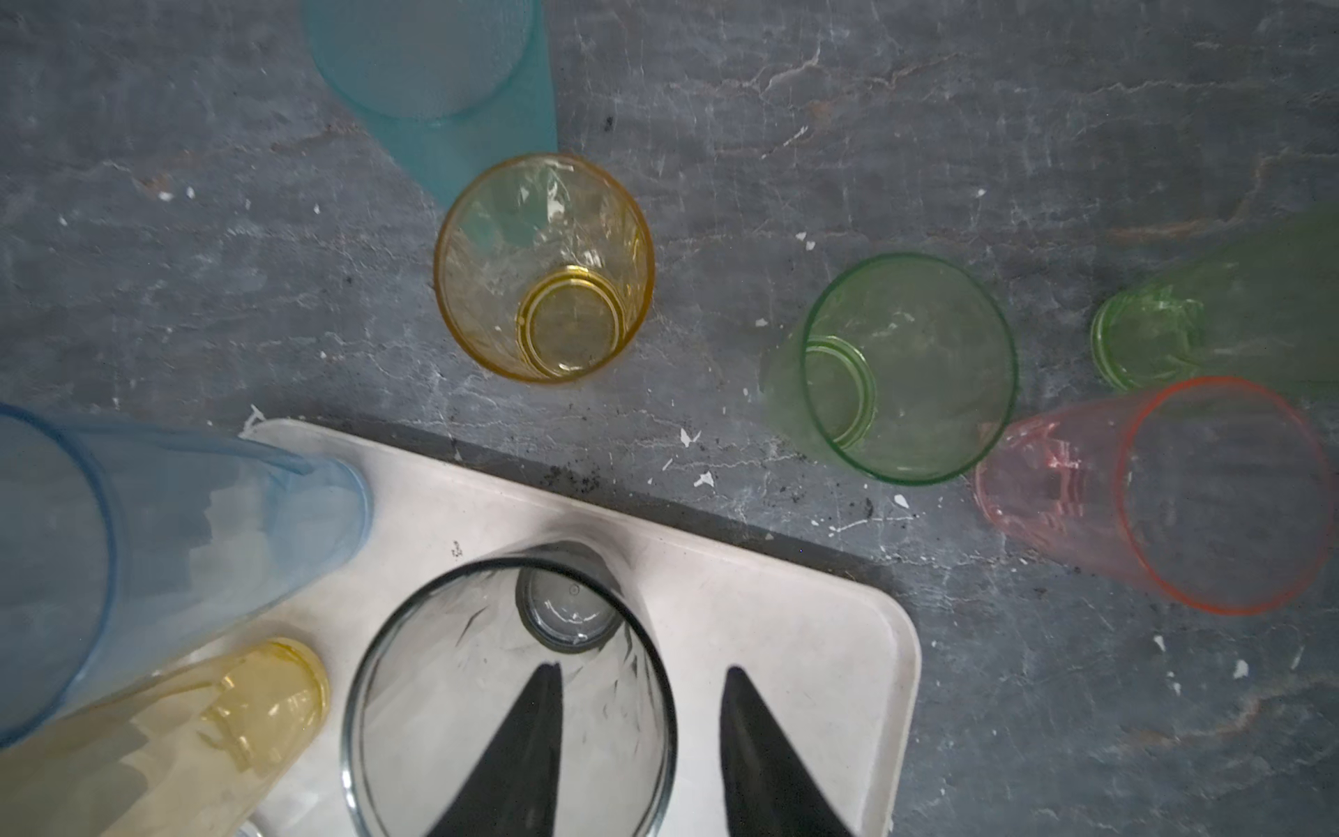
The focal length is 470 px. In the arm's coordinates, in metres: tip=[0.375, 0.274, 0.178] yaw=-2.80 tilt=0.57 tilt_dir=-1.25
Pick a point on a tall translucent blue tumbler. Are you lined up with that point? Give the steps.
Tall translucent blue tumbler: at (164, 530)
Where the gripper would land: (633, 638)
Error right in the image ≈ -0.131 m
Error up in the image ≈ 0.026 m
Image right, in the arm's axes = (cos(yaw), sin(yaw)) = (cos(-2.80), sin(-2.80)) = (-0.942, -0.335)
Image up, in the arm's axes = (-sin(yaw), cos(yaw)) = (0.335, -0.942)
Move = error right * image right + error up * image up = -0.131 * (-0.942, -0.335) + 0.026 * (0.335, -0.942) = (0.132, 0.019) m
Goal = tip + move = (0.375, 0.274) + (0.132, 0.019) = (0.507, 0.293) m
Distance to move = sqrt(0.132^2 + 0.019^2) = 0.133 m
Lined up (within 0.02 m)? 0.133 >= 0.02, so no
